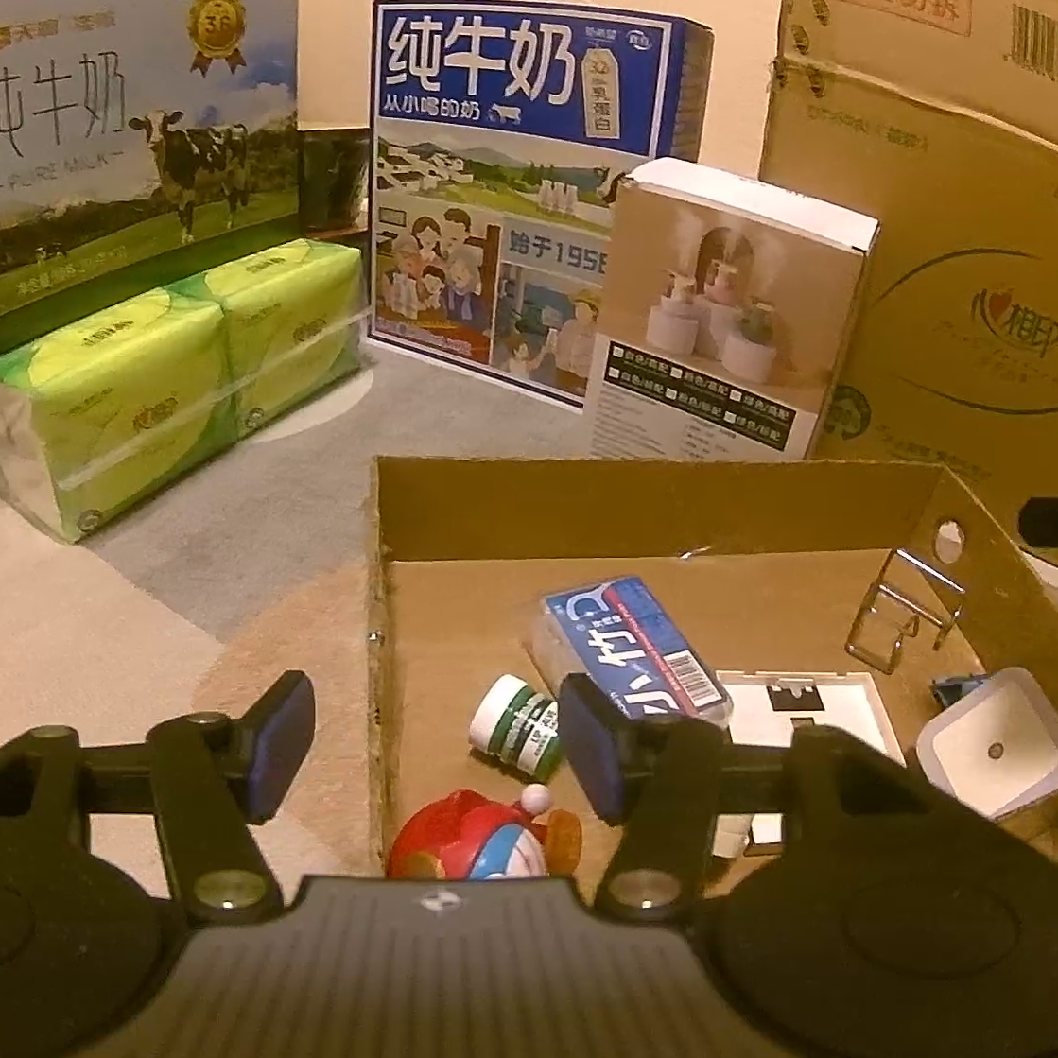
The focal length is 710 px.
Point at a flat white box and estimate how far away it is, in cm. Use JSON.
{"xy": [808, 706], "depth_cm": 28.1}
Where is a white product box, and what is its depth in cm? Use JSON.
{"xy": [723, 323], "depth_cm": 32.4}
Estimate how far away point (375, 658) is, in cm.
21.9
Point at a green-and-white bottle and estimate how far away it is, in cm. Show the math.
Location: (517, 725)
Edges: (502, 770), (542, 691)
Apparent size = sqrt((542 - 502)**2 + (770 - 691)**2) = 89 px
Real size ~ 3.3 cm
Depth = focal length * real size / apparent size = 710 * 3.3 / 89 = 26.3 cm
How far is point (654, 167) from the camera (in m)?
0.34
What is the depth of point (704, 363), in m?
0.34
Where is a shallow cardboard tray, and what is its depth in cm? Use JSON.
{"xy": [648, 508], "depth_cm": 33.9}
